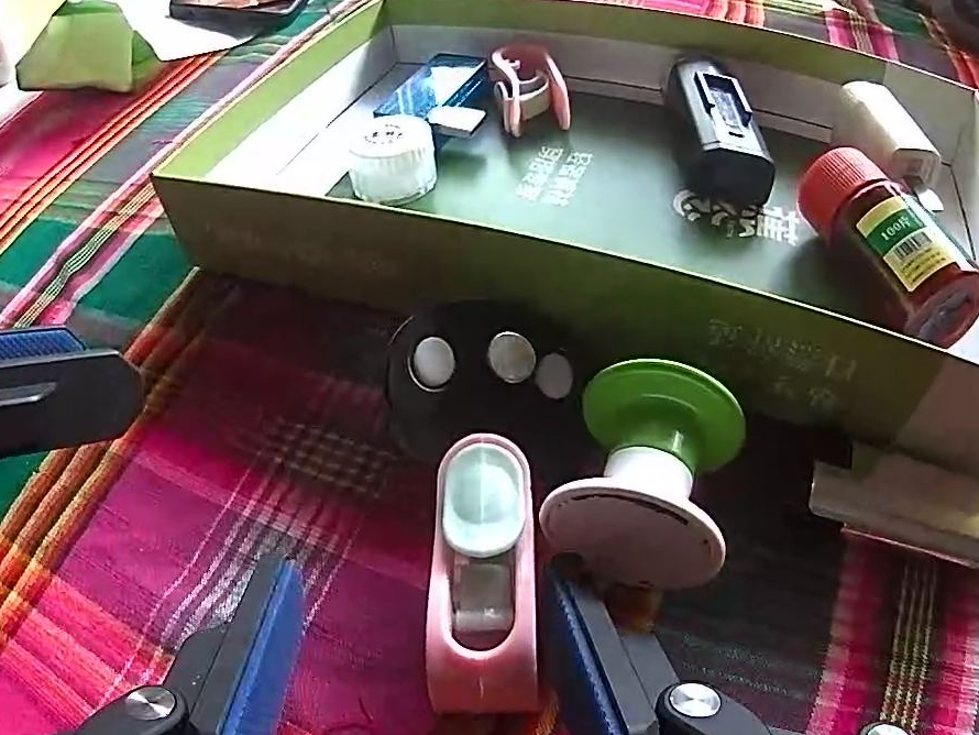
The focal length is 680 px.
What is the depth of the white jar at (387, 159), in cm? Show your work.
Physical size ≈ 2.6 cm
Edge pixels: (349, 159), (435, 159)
Size in the image = 435 − 349 = 86 px
Depth = focal length × physical size / size in the image = 680 × 2.6 / 86 = 20.6 cm
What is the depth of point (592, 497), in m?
0.11
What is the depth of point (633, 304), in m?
0.14
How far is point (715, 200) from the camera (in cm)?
18.6
